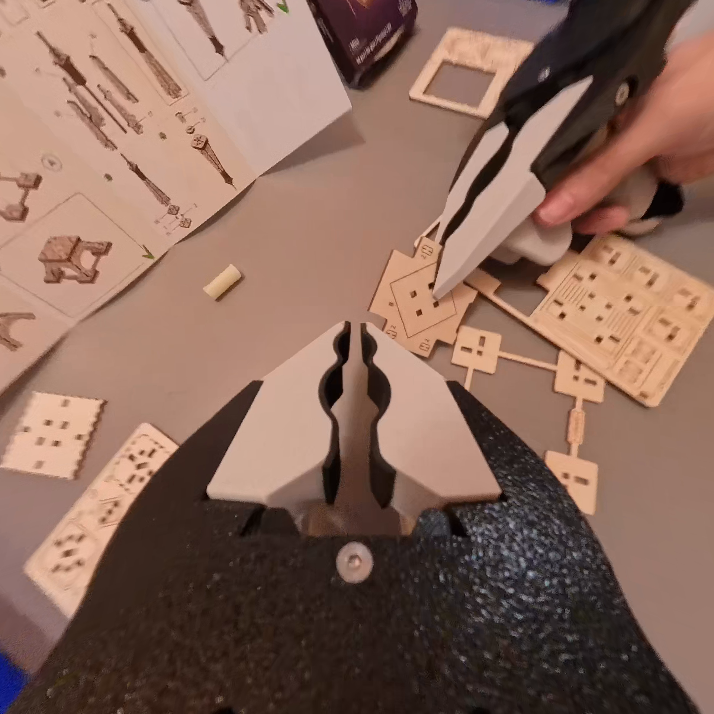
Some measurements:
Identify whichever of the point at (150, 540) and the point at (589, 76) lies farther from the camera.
the point at (589, 76)
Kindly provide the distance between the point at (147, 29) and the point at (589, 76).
~23.7cm
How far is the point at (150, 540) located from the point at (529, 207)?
~17.3cm
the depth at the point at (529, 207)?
~13.4cm
